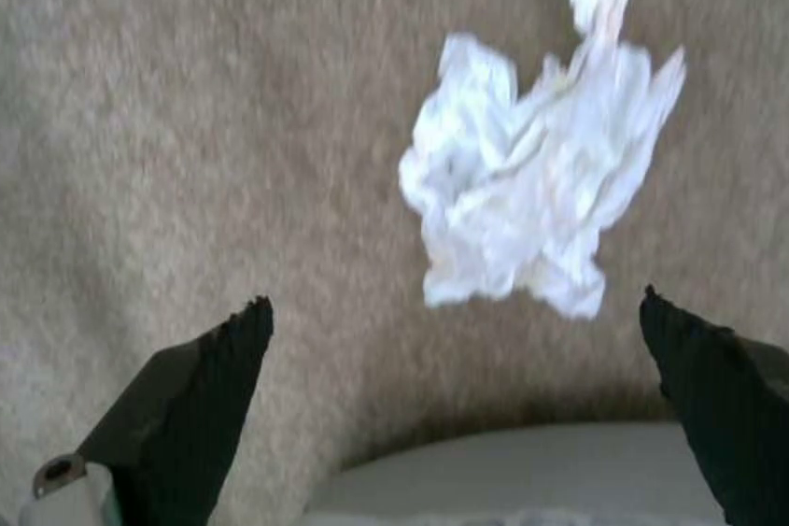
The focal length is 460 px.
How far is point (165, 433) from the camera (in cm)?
7.8
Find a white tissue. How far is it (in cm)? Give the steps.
Pixel: (513, 181)
Edges: (424, 105), (638, 185)
Span in the image = √((638 − 424)² + (185 − 105)²) = 228 px
Real span ≈ 8.1 cm
Depth = focal length × real span / span in the image = 460 × 8.1 / 228 = 16.3 cm
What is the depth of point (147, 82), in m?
0.21
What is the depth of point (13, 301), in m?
0.32
